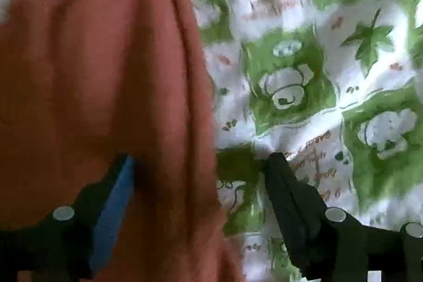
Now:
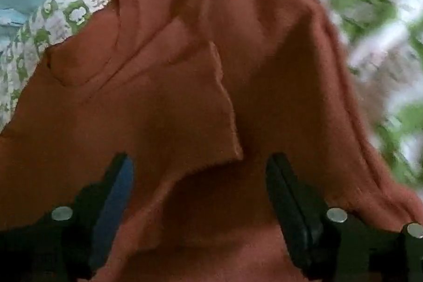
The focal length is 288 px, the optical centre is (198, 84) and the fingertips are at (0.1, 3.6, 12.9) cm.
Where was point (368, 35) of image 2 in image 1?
[285, 122]
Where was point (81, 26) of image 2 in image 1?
out of view
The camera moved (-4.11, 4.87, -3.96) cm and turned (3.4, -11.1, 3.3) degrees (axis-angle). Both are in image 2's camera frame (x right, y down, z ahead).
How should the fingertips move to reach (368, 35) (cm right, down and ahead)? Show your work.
Match in image 1: (285, 122)
Lens distortion: too large to triangulate
Depth ≈ 14.9 cm
Right of the camera ≈ 10.2 cm
Down from the camera ≈ -2.9 cm
Offset = (right, down, depth) − fingertips = (10.2, -2.9, 14.9) − (0.1, 3.6, 12.9) = (10.1, -6.5, 2.0) cm
Between the fingers? no
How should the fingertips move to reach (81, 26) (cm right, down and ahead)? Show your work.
Match in image 1: out of view, so can't triangulate
Depth ≈ 32.6 cm
Right of the camera ≈ -14.3 cm
Down from the camera ≈ -7.0 cm
Offset = (right, down, depth) − fingertips = (-14.3, -7.0, 32.6) − (0.1, 3.6, 12.9) = (-14.4, -10.6, 19.7) cm
Between the fingers? no
